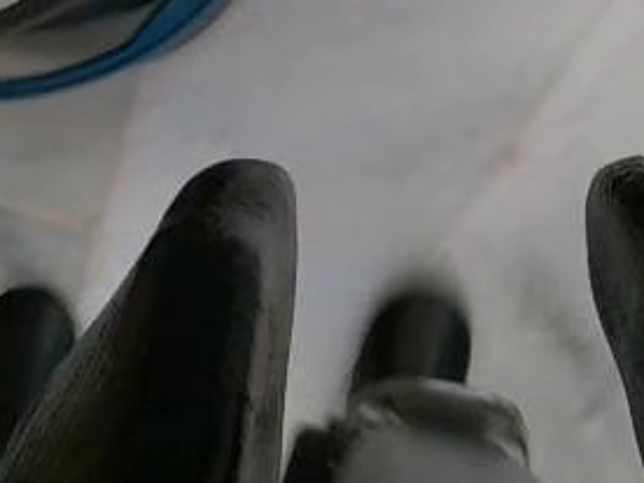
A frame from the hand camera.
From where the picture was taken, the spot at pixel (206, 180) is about 9.4cm away.
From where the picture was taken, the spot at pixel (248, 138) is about 66.2cm away.
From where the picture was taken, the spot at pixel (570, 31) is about 64.6cm away.
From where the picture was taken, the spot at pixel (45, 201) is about 67.7cm away.
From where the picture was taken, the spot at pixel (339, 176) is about 66.3cm away.
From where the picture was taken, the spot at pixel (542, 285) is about 66.9cm away.
